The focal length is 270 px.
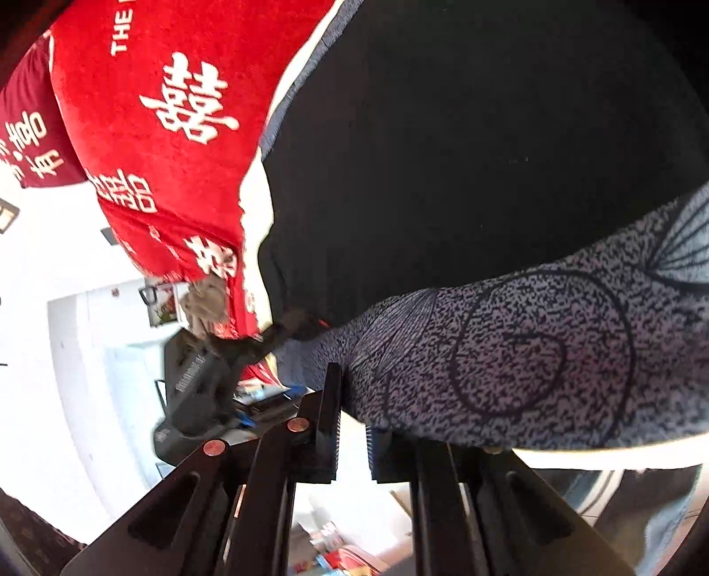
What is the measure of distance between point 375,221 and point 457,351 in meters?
0.09

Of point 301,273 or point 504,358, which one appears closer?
point 504,358

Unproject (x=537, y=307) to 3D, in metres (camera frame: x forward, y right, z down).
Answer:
(0.070, 0.059, 0.002)

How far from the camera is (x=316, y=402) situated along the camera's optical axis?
0.10 meters

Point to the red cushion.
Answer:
[146,110]

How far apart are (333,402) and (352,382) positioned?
0.02m

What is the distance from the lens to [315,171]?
20.6 centimetres

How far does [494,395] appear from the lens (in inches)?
2.46

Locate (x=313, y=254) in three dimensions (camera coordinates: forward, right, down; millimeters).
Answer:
(214, -28, -38)

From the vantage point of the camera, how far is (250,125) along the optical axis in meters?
0.41

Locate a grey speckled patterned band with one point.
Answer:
(509, 346)

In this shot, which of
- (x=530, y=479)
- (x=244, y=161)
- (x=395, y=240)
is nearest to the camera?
(x=530, y=479)

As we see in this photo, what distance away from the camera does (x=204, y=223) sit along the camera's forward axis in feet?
2.54

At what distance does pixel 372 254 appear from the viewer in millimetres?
156

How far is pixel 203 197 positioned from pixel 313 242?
61.6 cm

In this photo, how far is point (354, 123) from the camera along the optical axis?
15.4cm

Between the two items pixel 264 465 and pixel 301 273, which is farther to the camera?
pixel 301 273

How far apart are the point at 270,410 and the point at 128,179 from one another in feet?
2.45

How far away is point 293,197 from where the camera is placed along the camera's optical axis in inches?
9.63
